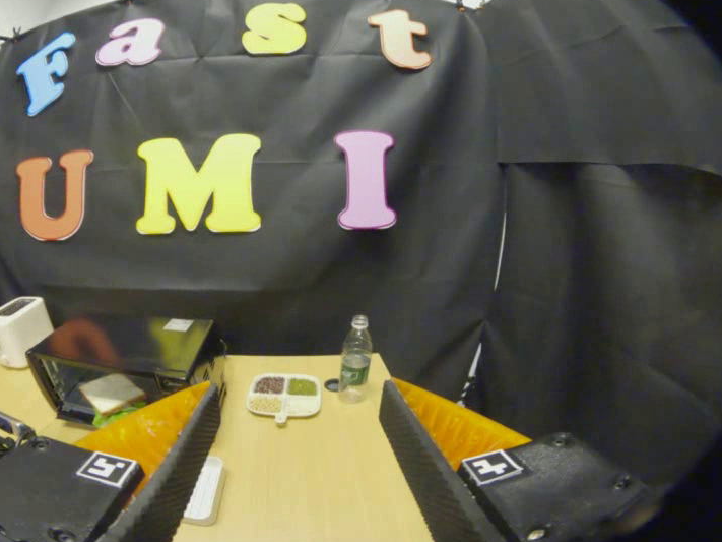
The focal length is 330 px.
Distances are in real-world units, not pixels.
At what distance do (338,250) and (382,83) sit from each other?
0.555 m

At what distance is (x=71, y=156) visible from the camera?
57.4 centimetres

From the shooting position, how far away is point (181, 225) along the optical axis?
0.742 meters

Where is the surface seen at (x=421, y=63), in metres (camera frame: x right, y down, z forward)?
(0.226, -0.693, 0.777)

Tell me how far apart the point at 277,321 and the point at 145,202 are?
51.9cm

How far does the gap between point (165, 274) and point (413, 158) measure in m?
0.766

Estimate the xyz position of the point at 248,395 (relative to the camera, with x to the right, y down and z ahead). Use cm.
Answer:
(-23.1, 30.9, 62.4)

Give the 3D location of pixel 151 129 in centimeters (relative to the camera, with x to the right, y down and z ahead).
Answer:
(-53.9, -43.5, 65.4)

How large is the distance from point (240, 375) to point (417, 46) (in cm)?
118.3

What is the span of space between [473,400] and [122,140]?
1431 mm

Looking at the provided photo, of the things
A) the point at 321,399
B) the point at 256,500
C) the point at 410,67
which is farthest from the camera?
the point at 410,67

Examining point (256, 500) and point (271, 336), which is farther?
point (271, 336)

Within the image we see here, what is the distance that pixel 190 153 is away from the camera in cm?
70.5

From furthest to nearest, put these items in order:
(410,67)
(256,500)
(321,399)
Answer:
(410,67), (321,399), (256,500)

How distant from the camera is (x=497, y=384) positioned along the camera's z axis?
91.0cm

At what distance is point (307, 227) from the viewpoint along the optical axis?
815mm

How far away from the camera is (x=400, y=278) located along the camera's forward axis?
35.83 inches

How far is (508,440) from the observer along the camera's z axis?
93mm

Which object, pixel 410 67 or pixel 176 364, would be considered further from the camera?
pixel 410 67

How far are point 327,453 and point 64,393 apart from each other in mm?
519

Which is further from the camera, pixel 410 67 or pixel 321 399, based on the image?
pixel 410 67

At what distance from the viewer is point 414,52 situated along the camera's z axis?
2.507 ft

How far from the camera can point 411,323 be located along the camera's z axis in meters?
0.950
